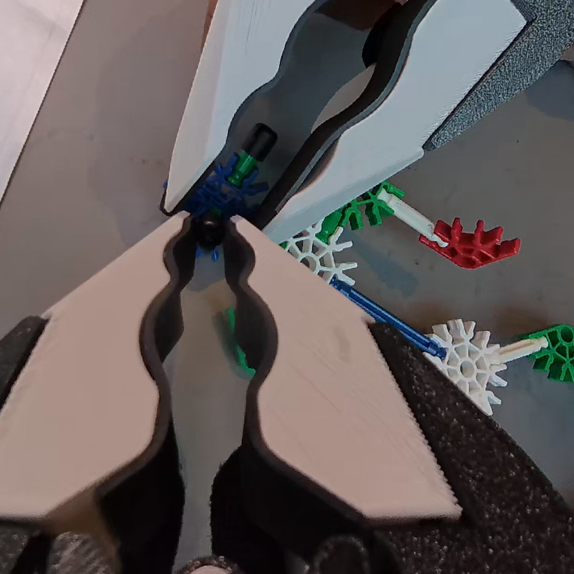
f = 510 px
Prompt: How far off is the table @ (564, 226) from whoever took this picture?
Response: I'd say 279 mm.

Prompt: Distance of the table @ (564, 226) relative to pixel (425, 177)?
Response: Roughly 86 mm.

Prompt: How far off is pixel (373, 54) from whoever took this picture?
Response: 173 mm, roughly.

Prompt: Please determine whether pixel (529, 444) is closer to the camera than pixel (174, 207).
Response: No.

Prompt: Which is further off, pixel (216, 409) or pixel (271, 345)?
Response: Pixel (216, 409) sits farther back.

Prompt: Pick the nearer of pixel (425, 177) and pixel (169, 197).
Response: Pixel (169, 197) is in front.

